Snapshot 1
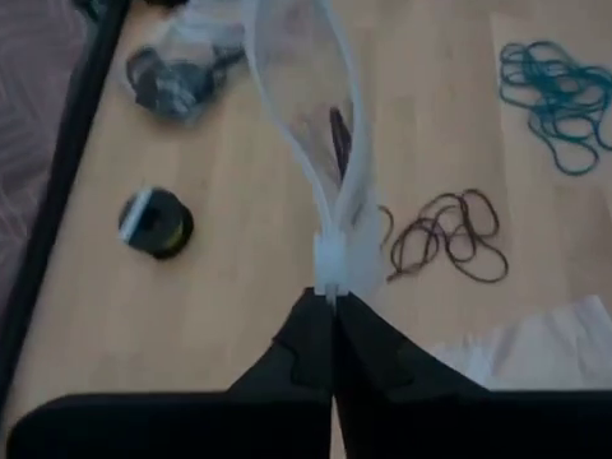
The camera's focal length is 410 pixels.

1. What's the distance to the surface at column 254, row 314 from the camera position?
approximately 38.9 cm
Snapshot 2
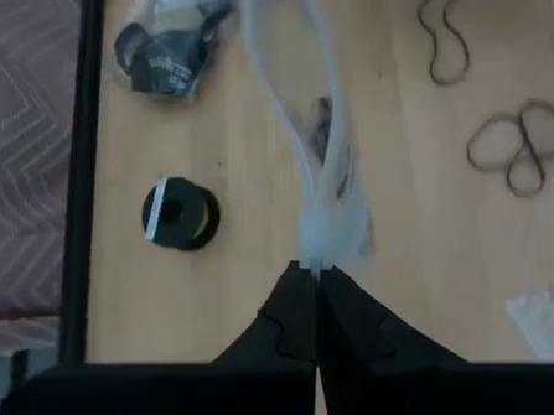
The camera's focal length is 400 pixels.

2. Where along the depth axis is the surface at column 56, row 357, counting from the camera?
approximately 40.7 cm
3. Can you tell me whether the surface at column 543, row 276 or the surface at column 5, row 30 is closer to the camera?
the surface at column 543, row 276
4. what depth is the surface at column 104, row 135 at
approximately 46.7 cm
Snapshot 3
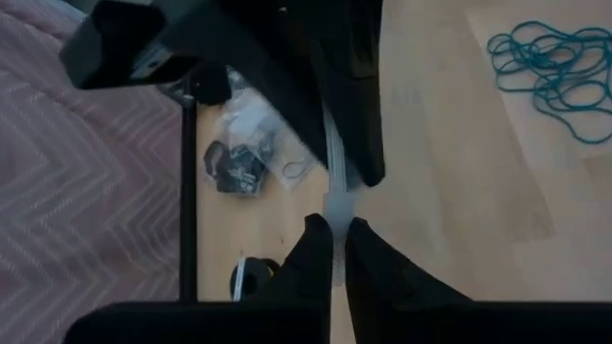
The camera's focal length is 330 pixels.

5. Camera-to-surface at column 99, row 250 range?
approximately 100.9 cm
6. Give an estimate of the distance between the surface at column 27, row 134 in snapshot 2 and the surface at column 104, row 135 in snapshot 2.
approximately 79.6 cm
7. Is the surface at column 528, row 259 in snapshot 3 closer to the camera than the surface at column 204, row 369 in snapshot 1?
yes
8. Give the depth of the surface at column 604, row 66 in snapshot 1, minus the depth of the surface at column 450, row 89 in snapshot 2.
9.4 cm
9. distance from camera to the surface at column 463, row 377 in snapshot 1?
approximately 6.3 cm
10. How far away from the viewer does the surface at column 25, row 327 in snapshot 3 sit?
approximately 79.1 cm
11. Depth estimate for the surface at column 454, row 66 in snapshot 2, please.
approximately 34.4 cm
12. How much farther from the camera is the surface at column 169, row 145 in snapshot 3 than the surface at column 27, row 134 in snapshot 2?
30.1 cm
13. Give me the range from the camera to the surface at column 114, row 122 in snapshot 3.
approximately 120.9 cm
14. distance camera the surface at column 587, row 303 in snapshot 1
approximately 35.5 cm
